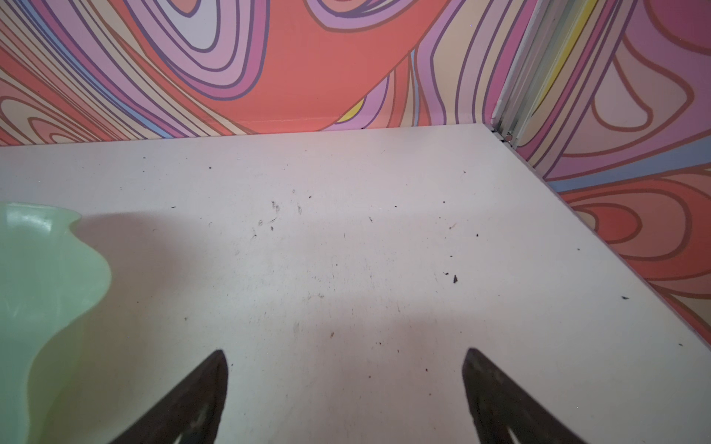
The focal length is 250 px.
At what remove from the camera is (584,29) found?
0.291 metres

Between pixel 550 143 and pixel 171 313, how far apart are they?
1.573 ft

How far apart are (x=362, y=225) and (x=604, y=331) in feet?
0.625

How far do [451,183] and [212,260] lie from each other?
25.9 centimetres

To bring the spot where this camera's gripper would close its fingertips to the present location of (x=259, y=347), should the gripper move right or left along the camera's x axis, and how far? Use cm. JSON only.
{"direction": "left", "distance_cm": 5.6}

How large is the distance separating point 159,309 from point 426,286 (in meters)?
0.204

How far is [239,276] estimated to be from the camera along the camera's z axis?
0.206m

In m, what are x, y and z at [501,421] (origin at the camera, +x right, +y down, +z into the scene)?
(0.048, 0.057, 0.075)

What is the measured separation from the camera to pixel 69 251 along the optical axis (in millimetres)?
155

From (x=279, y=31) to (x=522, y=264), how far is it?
0.381 metres

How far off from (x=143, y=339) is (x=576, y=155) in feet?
1.574

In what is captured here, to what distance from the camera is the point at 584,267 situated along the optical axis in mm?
208

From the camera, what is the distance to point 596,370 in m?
0.157

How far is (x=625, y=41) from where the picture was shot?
253 millimetres

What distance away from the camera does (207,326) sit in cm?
17.8

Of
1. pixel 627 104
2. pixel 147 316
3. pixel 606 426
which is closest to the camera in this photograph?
pixel 606 426

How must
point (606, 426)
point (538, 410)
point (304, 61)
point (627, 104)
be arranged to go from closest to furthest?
point (538, 410) → point (606, 426) → point (627, 104) → point (304, 61)

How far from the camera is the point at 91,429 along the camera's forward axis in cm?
13.7

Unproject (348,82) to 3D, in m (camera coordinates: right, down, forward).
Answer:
(0.008, -0.194, 0.375)

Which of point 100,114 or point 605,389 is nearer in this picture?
point 605,389

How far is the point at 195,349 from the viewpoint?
0.168 meters

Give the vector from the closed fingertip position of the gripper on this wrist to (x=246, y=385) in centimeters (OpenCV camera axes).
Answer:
(-5.8, 4.5, 5.9)

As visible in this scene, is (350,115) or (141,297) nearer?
(141,297)

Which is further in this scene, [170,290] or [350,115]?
[350,115]

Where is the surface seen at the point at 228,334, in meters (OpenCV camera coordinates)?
(-0.080, 0.075, 0.174)

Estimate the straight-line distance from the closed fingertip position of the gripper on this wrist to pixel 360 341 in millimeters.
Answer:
82

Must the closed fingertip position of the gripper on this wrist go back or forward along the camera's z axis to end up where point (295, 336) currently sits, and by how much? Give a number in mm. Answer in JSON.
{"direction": "forward", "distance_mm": 78}
